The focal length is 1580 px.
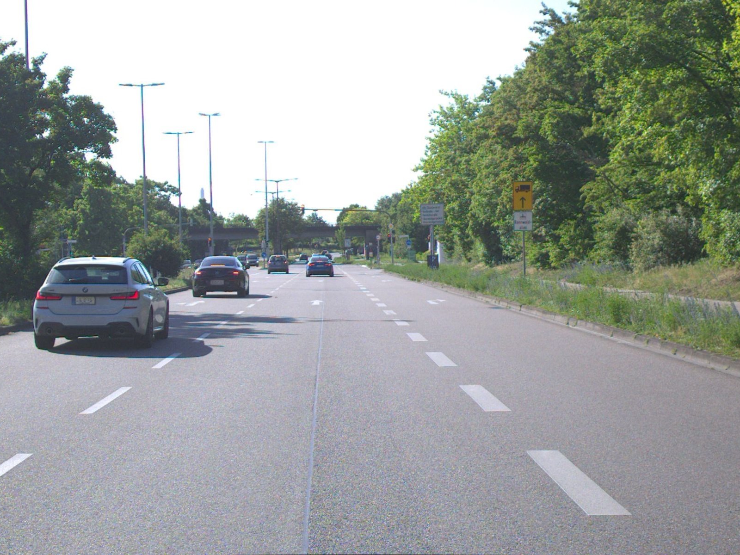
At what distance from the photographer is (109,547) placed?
8.26 metres

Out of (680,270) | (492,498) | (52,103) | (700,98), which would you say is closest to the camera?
(492,498)

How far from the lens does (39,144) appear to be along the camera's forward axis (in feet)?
122

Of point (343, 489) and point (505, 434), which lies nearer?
point (343, 489)

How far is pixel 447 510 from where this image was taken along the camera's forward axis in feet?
31.3

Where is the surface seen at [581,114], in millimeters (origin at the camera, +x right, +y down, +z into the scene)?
(8617, -6608, 64781)

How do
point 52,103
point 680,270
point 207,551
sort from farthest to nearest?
point 680,270, point 52,103, point 207,551

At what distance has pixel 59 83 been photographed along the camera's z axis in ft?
125

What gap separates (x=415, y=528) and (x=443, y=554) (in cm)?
75

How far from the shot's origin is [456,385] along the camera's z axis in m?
18.4

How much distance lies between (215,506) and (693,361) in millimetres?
13446

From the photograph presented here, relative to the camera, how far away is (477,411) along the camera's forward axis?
605 inches

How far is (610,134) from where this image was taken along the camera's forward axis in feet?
189

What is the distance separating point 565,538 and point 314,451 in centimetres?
416

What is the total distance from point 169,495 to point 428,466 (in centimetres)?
211

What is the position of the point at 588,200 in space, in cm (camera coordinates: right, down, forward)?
(904, -316, 6559)

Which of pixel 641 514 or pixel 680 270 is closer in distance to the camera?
pixel 641 514

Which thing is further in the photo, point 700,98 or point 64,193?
point 64,193

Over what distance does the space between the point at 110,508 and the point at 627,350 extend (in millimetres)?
16016

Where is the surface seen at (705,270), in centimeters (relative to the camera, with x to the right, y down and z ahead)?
(996, -20, 4715)

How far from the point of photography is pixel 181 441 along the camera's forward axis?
13.1m

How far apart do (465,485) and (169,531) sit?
2432 millimetres

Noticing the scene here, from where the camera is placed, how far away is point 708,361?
70.6ft
